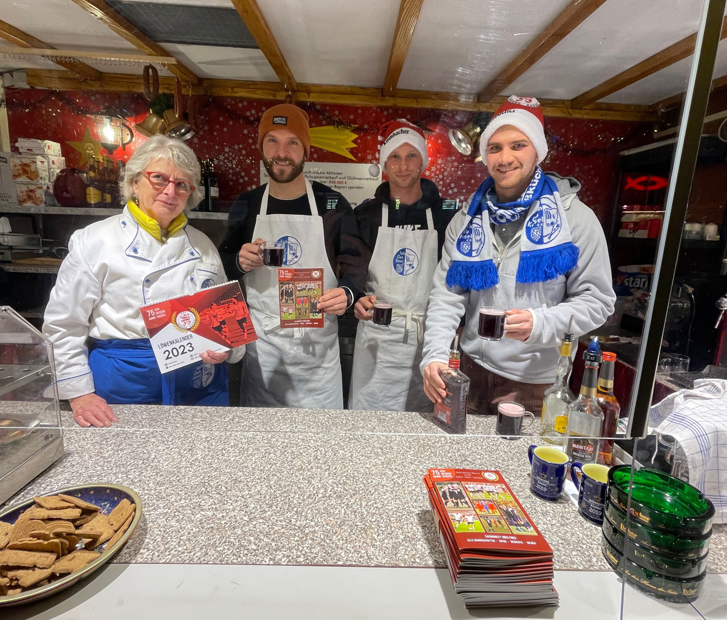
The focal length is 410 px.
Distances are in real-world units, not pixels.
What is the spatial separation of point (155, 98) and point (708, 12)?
136 cm

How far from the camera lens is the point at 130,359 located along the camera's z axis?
137cm

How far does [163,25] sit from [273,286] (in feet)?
2.73

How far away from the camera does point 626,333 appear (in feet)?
3.48

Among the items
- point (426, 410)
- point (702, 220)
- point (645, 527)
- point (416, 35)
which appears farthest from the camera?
point (426, 410)

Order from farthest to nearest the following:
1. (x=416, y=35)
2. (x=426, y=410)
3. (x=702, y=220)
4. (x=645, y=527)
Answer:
(x=426, y=410) → (x=416, y=35) → (x=702, y=220) → (x=645, y=527)

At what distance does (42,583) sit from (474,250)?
52.3 inches

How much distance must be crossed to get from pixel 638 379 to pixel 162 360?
4.34 feet

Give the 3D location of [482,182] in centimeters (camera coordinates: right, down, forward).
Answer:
(40, -43, 138)

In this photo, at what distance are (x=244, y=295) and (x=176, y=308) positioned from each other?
0.73 ft

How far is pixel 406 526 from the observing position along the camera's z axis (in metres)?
0.89

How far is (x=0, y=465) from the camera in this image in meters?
0.93

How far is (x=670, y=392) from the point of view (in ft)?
3.36

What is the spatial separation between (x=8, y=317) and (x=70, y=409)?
0.41 metres

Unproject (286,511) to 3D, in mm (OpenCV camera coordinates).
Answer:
(-173, 451, 919)

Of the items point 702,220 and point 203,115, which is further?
point 203,115

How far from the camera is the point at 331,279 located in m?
1.48

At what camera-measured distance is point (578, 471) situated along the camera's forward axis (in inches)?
40.4

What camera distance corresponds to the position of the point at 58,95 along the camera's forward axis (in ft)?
4.16

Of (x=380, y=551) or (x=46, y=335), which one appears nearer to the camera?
(x=380, y=551)

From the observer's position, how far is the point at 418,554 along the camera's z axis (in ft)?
2.67

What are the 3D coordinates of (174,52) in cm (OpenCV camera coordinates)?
(-57, -78, 124)

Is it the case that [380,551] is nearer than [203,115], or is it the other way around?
[380,551]
